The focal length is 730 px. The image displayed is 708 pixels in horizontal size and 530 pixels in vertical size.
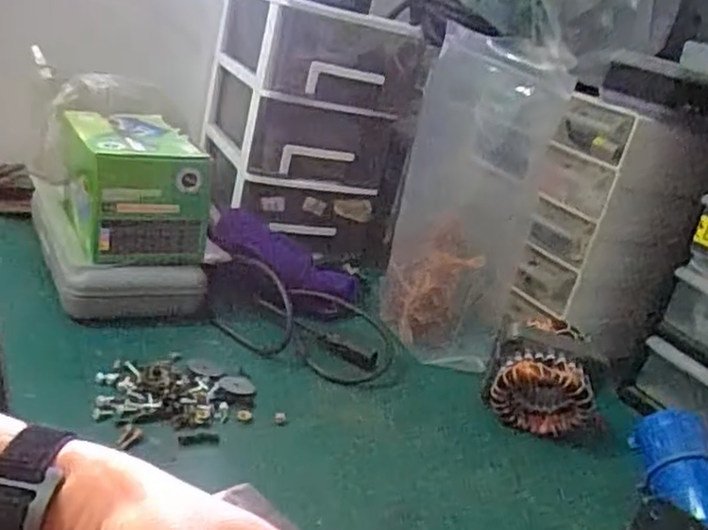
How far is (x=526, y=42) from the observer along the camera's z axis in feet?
2.456

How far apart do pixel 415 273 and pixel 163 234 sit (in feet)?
0.870

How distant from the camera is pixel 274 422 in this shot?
0.561 m

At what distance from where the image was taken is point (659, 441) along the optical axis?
22.05 inches

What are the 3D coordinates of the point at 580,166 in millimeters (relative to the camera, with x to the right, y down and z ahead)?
(227, -99, 730)

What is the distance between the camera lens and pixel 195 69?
100.8cm

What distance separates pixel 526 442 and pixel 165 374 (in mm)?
306

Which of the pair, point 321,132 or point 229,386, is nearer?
point 229,386

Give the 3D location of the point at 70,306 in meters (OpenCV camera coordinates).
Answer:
(-0.238, 0.035, 0.609)

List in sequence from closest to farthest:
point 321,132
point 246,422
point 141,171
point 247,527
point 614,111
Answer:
point 247,527
point 246,422
point 141,171
point 614,111
point 321,132

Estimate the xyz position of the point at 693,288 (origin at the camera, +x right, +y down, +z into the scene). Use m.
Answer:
(0.317, 0.022, 0.677)

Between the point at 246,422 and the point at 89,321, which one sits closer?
the point at 246,422

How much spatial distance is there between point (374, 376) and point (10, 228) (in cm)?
44.9

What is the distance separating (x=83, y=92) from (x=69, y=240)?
0.227m

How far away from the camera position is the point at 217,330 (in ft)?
2.188

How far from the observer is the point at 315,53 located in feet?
2.469

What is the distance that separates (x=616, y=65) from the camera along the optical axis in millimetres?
741

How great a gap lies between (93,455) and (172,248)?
1.247 ft

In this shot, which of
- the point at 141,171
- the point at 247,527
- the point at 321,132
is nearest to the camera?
the point at 247,527

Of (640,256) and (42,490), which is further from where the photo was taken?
(640,256)

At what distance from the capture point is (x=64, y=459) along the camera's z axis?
29.3 centimetres

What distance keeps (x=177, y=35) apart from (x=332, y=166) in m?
0.297

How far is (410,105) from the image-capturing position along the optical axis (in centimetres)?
83.6
